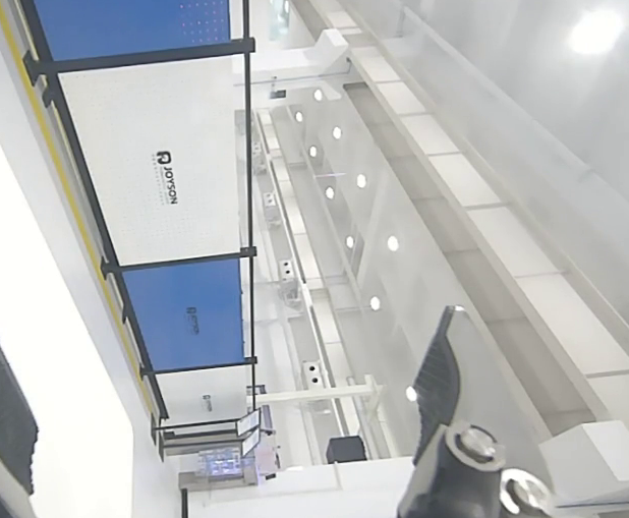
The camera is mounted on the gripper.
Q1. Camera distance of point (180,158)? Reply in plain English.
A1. The camera is separated from point (180,158) by 2.05 meters.

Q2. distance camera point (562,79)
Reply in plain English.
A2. Point (562,79) has a depth from the camera of 3.84 meters.

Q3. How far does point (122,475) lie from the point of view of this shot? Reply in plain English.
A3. From the lens, point (122,475) is about 0.81 meters away.

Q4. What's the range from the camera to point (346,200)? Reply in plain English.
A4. The camera is separated from point (346,200) by 6.42 meters.

